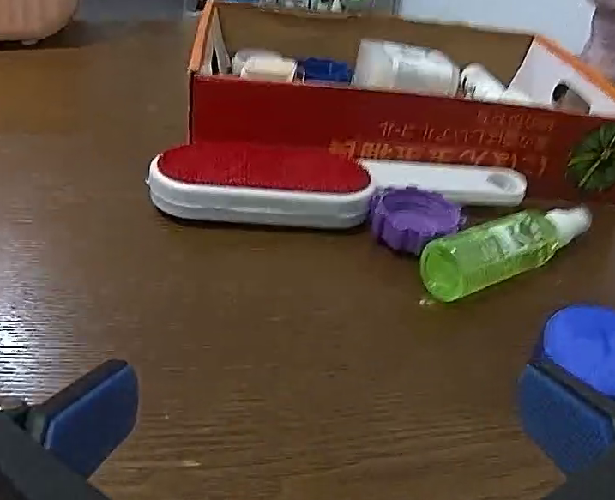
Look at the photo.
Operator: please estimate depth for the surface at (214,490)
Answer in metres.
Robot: around 0.22 m
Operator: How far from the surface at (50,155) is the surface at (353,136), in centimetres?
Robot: around 21 cm
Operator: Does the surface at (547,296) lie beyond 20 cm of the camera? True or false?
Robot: true
